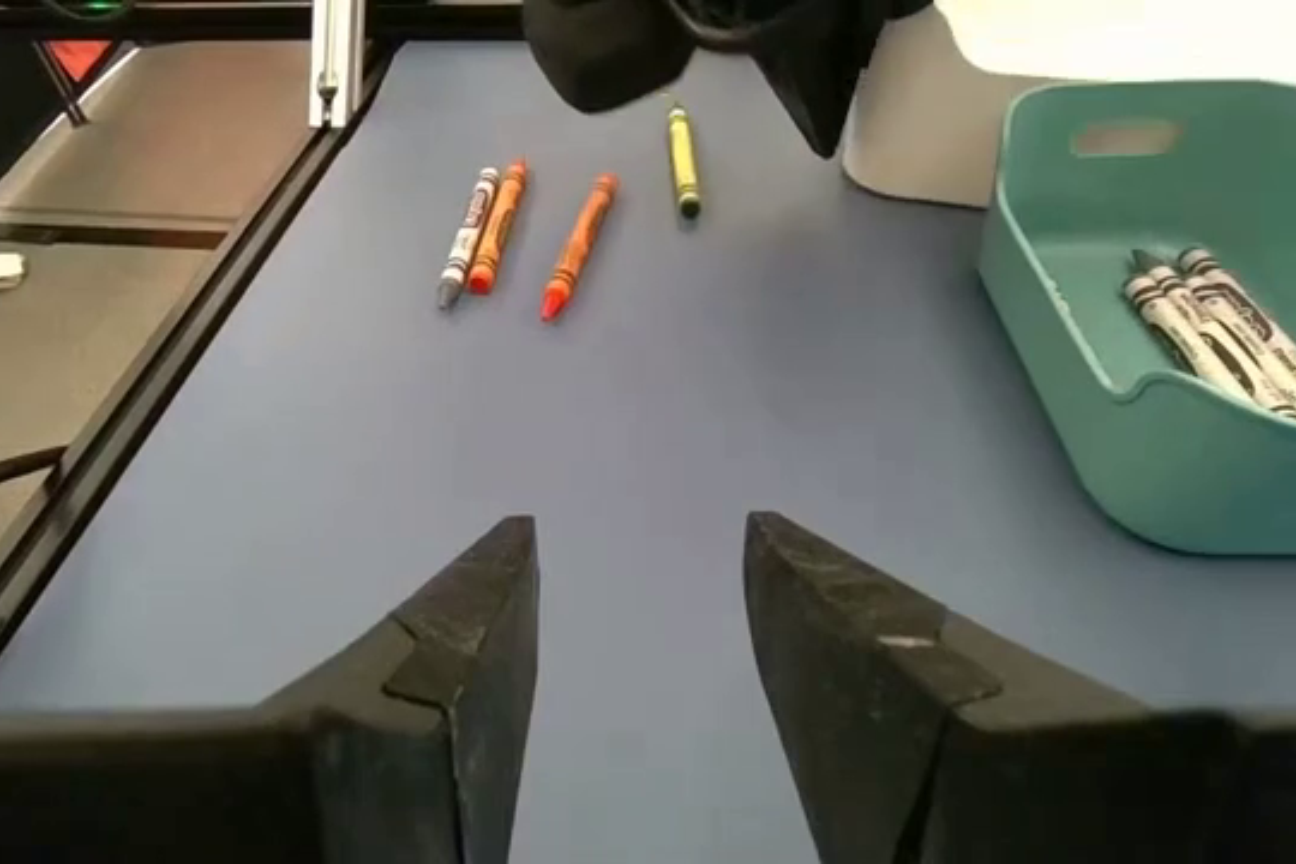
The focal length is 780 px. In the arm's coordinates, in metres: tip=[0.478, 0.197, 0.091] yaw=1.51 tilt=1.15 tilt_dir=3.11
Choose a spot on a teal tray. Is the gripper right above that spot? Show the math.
Teal tray: at (1184, 164)
Going straight down, the gripper lands at: (643, 798)
Offset right in the image ≈ 0.197 m
Offset up in the image ≈ 0.184 m
Image right, in the arm's axes = (cos(yaw), sin(yaw)) = (cos(1.51), sin(1.51)) = (0.061, 0.998)
Image up, in the arm's axes = (-sin(yaw), cos(yaw)) = (-0.998, 0.061)
Move = offset right * image right + offset up * image up = 0.197 * (0.061, 0.998) + 0.184 * (-0.998, 0.061) = (-0.172, 0.208) m
Goal = tip + move = (0.478, 0.197) + (-0.172, 0.208) = (0.306, 0.405) m
Distance to move = sqrt((-0.172)^2 + 0.208^2) = 0.270 m
Lined up (within 0.02 m)? 0.270 >= 0.02, so no
